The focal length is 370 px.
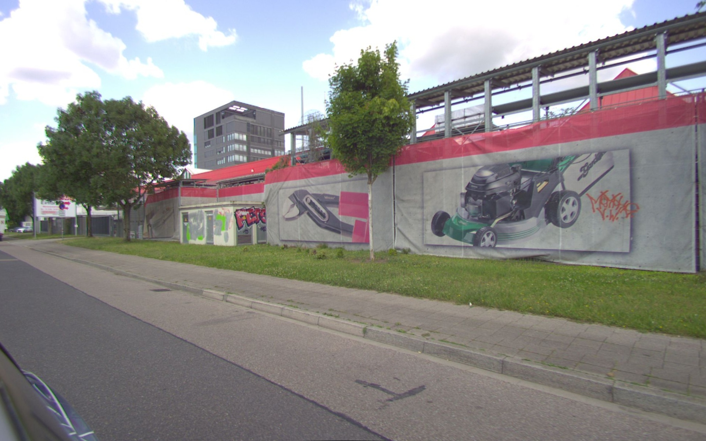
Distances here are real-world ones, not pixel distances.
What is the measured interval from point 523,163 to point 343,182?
7.26m

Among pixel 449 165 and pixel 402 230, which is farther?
pixel 402 230

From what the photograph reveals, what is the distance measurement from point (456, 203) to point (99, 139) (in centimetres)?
2320

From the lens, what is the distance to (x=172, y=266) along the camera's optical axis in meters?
14.5

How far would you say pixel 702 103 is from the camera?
823 cm

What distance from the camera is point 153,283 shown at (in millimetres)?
10993

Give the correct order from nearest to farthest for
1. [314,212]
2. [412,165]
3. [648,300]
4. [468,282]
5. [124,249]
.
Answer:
1. [648,300]
2. [468,282]
3. [412,165]
4. [314,212]
5. [124,249]

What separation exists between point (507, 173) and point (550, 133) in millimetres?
1560

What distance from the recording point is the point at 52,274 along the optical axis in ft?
43.2

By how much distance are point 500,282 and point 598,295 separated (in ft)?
5.83

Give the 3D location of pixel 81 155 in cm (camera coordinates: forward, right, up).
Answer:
(2283, -1657, 385)

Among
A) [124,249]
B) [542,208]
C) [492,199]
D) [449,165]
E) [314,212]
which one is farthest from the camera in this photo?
[124,249]

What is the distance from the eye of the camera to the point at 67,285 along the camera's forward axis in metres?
10.5

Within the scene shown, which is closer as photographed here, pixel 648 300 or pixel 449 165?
pixel 648 300

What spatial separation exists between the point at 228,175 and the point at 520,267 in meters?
46.8

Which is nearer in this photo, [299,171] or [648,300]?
[648,300]

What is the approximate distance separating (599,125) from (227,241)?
19.6 meters

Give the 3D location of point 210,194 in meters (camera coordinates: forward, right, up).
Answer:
(29.59, -11.03, 1.96)

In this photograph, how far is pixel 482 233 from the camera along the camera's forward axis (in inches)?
463

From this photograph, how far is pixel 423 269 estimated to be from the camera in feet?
33.3

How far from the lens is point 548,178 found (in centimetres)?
1045

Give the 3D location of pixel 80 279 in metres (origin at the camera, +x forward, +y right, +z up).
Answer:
(11.90, -8.67, -1.91)

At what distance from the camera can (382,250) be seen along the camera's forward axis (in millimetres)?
14424
